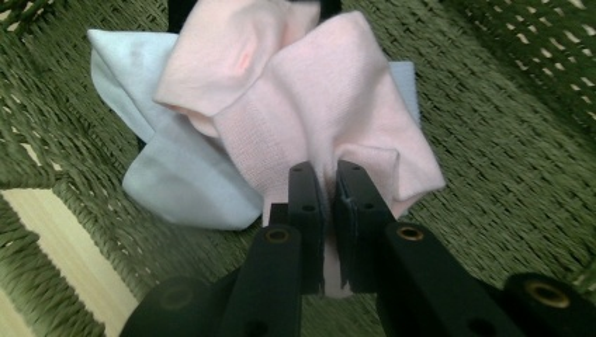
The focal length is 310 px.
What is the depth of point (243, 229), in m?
0.205
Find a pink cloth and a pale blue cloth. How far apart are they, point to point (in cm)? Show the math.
Pink cloth: at (316, 106), depth ≈ 11.6 cm
Pale blue cloth: at (175, 183), depth ≈ 19.1 cm
Gap in the image plane ≈ 9.0 cm
Depth gap = 19.1 - 11.6 = 7.5 cm
Distance = √(gap in the image plane² + depth gap²) = √(9.0² + 7.5²) = 11.7 cm
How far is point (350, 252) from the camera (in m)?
0.080
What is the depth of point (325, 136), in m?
0.114
